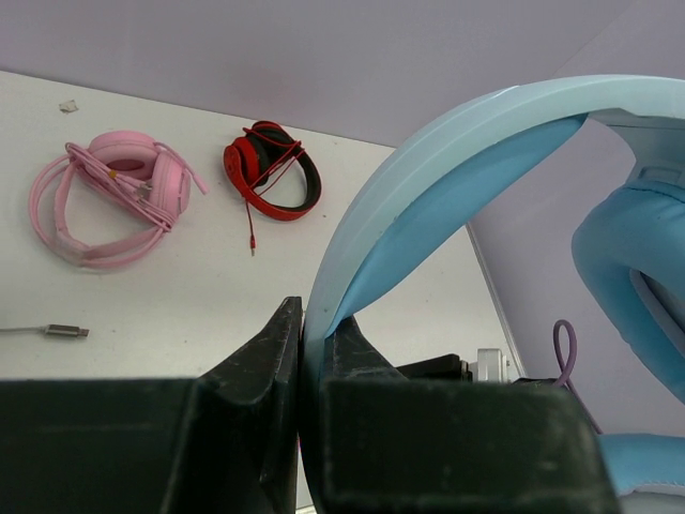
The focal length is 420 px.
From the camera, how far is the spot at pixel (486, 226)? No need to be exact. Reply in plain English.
The spot at pixel (486, 226) appears at a camera distance of 105 centimeters.

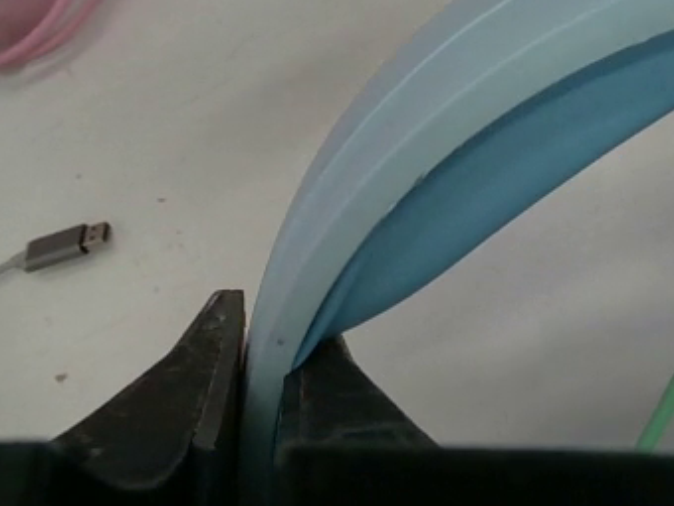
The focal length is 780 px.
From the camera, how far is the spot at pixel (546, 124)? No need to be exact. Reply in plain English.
The spot at pixel (546, 124) appears at a camera distance of 10 centimeters.

